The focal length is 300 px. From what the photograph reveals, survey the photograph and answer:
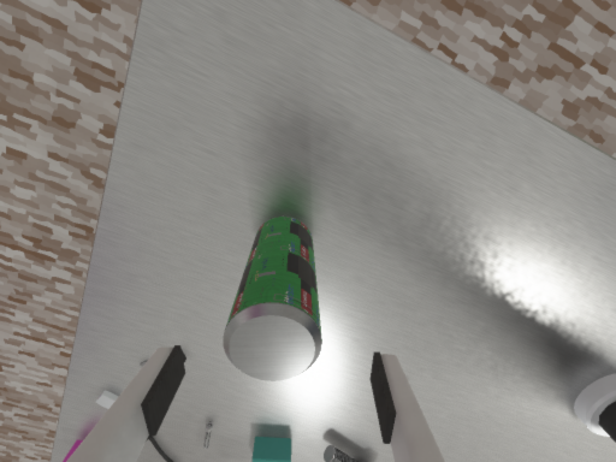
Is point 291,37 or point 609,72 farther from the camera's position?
point 609,72

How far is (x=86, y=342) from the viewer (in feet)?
1.056

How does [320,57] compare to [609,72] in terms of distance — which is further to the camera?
[609,72]

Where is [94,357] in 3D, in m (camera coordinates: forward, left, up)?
(0.331, 0.234, -0.139)

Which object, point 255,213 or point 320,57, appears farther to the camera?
point 255,213

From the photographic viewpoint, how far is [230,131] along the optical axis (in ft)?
0.794

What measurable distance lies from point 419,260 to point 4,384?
7.019 feet

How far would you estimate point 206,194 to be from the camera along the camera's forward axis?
0.262 meters

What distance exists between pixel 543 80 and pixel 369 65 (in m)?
1.152

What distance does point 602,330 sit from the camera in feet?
1.094

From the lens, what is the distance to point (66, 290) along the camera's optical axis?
1.293 metres

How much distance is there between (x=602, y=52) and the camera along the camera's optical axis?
3.244 ft

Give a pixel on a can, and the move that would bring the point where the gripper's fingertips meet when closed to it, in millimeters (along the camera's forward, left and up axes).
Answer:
(276, 304), offset (46, 5, 9)

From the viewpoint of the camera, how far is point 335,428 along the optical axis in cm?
38.7

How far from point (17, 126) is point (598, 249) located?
1.521m

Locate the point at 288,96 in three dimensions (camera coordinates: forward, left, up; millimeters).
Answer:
(233, 15, 104)

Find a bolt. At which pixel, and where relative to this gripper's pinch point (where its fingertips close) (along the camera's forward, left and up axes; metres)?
(207,433), offset (0.268, 0.114, -0.205)

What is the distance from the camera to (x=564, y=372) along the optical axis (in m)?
0.358

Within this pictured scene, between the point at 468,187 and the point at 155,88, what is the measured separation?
0.268 meters

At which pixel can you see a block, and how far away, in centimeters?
(272, 449), 37.6 centimeters
